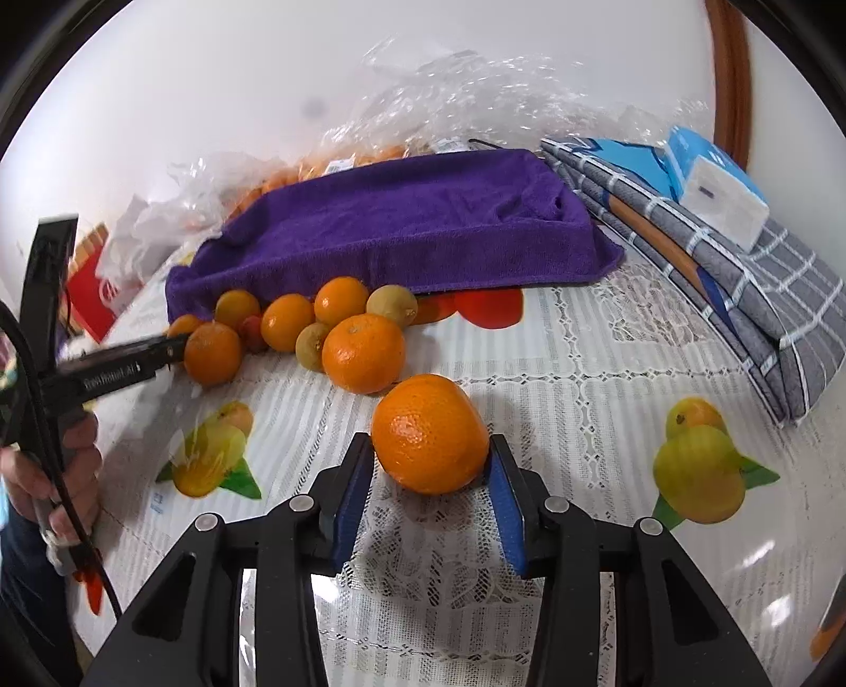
### Does the tangerine at pixel x=427, y=430 stretch wider than 3 in? Return a boolean.
false

### At what distance from the camera does the tangerine at pixel x=427, y=430 appear? Give it in inches. Leave out the unit.
3.9

### What's the distance from my viewpoint to the purple towel at pixel x=392, y=213? Give it in inches. Leave out the unit.
11.2

